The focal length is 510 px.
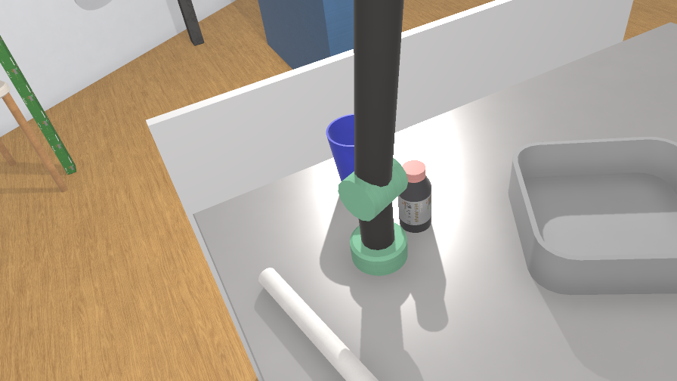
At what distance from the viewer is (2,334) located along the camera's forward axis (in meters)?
1.511

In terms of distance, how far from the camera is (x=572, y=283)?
0.585 metres

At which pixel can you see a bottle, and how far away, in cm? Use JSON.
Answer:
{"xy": [415, 199], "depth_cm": 66.0}

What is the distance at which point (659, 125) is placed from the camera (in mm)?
811

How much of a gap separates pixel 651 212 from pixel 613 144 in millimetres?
101

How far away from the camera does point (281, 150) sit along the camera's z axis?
92.4 cm

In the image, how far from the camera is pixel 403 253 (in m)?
0.645

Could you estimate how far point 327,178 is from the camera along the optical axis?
0.811m

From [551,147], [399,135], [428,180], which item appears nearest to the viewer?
[428,180]

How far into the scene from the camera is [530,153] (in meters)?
0.723

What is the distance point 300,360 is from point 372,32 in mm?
360

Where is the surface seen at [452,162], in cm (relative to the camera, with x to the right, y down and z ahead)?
(17.7, -4.3, 80.3)

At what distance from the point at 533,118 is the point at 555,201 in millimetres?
208

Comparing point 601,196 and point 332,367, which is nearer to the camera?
point 332,367

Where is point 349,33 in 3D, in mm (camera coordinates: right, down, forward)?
(42, -601, 1972)

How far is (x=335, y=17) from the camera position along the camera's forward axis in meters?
1.909

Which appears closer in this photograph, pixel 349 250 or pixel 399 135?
pixel 349 250

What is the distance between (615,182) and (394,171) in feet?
1.164
